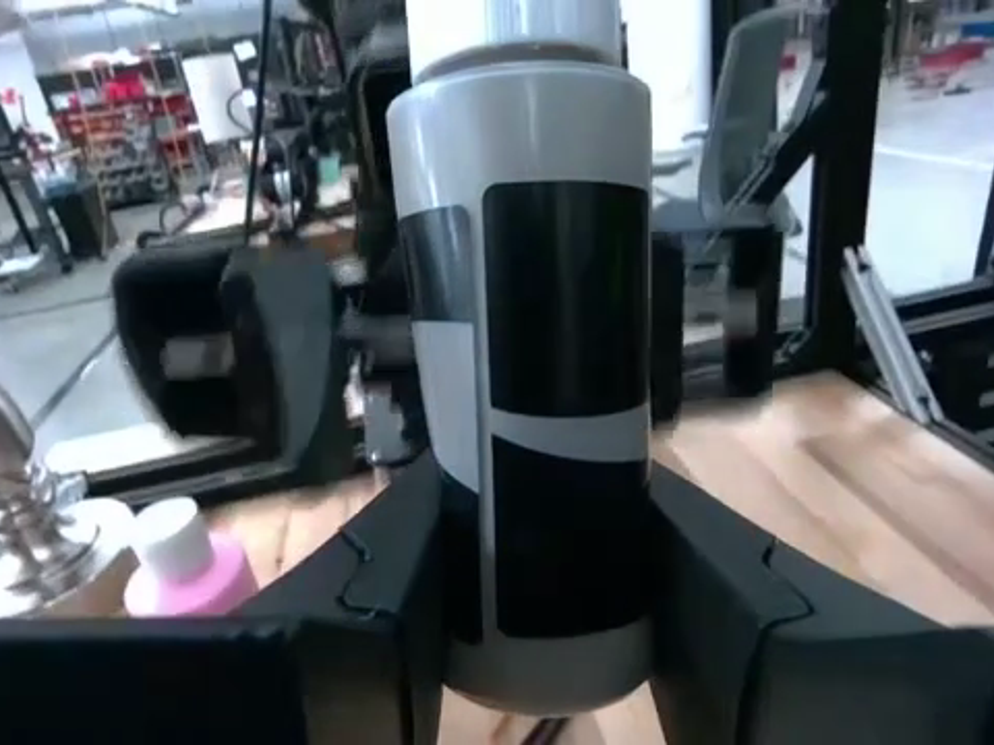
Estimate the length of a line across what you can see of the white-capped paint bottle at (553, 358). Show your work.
Actual size ≈ 2.9 cm
Edges: (417, 358), (649, 358)
Size in pixels = 649 − 417 = 232 px
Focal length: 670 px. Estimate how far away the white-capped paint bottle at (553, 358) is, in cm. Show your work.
Depth = focal length × actual size ÷ size in pixels = 670 × 2.9 ÷ 232 = 8.4 cm
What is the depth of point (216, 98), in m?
2.342
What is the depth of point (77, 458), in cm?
64.6
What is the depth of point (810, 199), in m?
0.560
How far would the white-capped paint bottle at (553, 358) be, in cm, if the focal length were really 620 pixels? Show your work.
Depth = focal length × actual size ÷ size in pixels = 620 × 2.9 ÷ 232 = 7.8 cm
